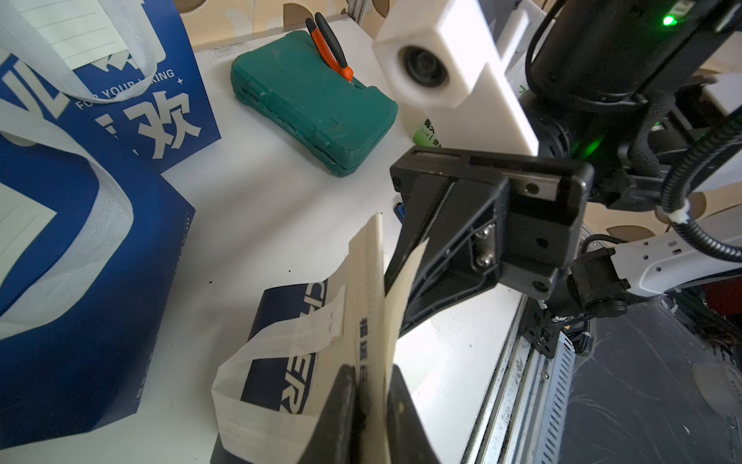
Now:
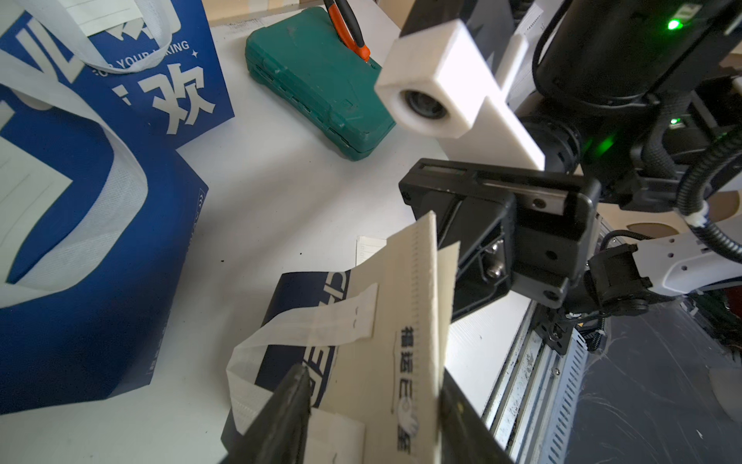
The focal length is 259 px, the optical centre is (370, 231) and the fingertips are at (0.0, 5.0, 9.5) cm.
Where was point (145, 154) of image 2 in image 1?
[130, 182]
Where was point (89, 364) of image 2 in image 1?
[73, 397]
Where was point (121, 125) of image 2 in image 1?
[106, 155]
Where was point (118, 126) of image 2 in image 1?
[102, 156]
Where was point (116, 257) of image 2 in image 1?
[102, 286]
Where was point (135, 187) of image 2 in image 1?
[121, 215]
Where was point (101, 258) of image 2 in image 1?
[86, 288]
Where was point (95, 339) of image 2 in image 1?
[79, 370]
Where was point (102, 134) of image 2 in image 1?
[87, 166]
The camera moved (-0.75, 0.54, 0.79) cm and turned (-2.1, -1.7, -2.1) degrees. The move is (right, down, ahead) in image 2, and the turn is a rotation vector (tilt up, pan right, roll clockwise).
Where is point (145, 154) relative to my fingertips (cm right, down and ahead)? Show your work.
In image 1: (130, 182)
Lens distortion: small, but non-square pixels can throw off triangulation
Depth by eye ≈ 20.9 cm
Right of the camera ≈ -18.2 cm
Down from the camera ≈ -5.8 cm
Offset = (right, down, depth) − fingertips = (-18.2, -5.8, 20.9) − (0.0, 5.0, 9.5) = (-18.2, -10.8, 11.4) cm
Between the fingers? no
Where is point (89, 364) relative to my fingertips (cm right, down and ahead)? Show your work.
In image 1: (73, 397)
Lens distortion: small
With the camera's turn undone = (73, 397) rotated by (2.1, 1.7, 2.1) degrees = (91, 369)
Parallax in y = 369 − 364 = 5 px, too small to triangulate
Depth by eye ≈ 17.0 cm
Right of the camera ≈ -18.5 cm
Down from the camera ≈ 8.2 cm
Offset = (right, down, depth) − fingertips = (-18.5, 8.2, 17.0) − (0.0, 5.0, 9.5) = (-18.5, 3.2, 7.5) cm
Between the fingers? no
